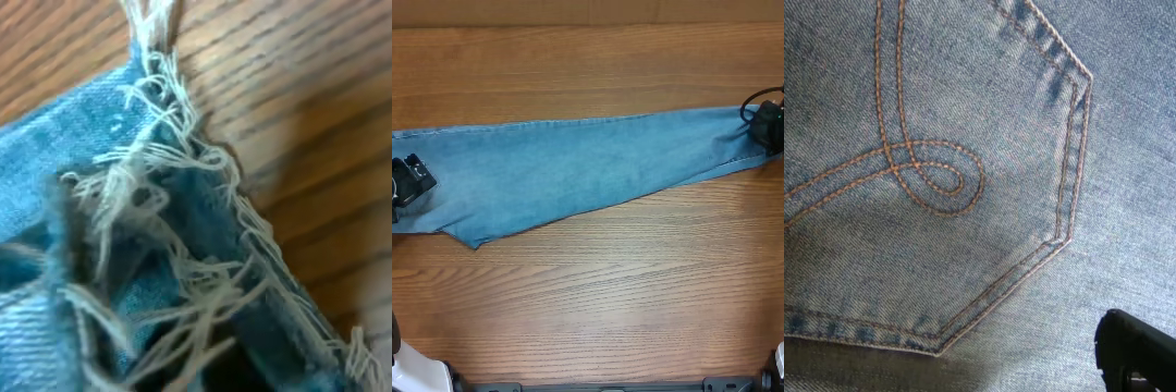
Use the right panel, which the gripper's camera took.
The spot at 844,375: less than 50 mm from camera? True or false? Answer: false
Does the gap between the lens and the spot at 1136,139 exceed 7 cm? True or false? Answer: true
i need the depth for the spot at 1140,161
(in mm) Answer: 155 mm
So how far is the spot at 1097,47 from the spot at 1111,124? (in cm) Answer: 3.0 cm
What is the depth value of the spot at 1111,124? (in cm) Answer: 14.7 cm
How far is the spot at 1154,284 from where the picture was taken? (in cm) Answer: 17.4 cm
